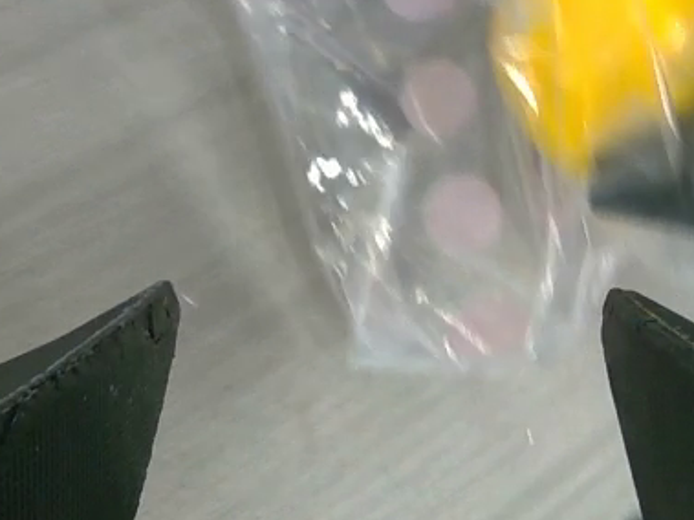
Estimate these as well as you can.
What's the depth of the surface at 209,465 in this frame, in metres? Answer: 0.261
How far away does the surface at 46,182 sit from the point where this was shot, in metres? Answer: 0.245
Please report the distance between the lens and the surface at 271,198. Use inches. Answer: 10.3
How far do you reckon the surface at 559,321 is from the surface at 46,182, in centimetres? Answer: 19.7
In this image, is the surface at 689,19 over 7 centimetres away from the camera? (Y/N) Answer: Y
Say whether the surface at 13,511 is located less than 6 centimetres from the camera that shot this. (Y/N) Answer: N
